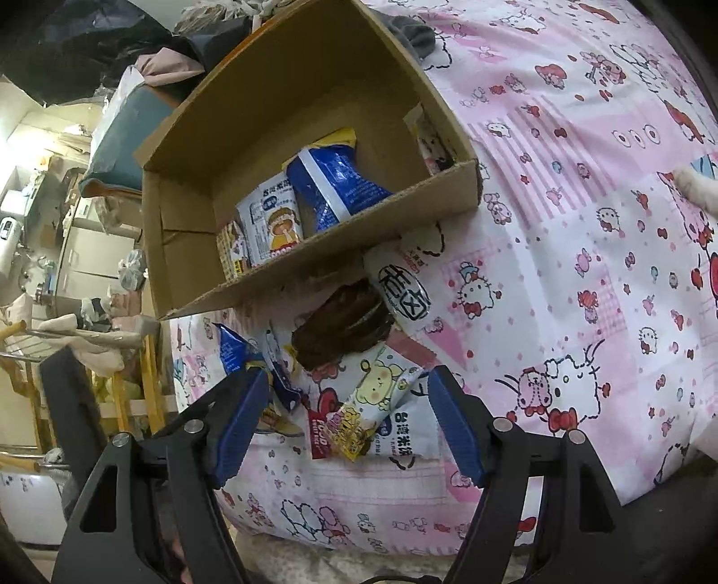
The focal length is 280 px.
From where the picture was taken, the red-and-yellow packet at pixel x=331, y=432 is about 18.4 cm away.
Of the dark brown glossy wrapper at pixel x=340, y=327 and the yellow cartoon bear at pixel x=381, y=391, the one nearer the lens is the yellow cartoon bear.
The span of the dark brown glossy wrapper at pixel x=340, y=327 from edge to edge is 4.5 cm.
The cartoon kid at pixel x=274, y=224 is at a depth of 24.2 cm.
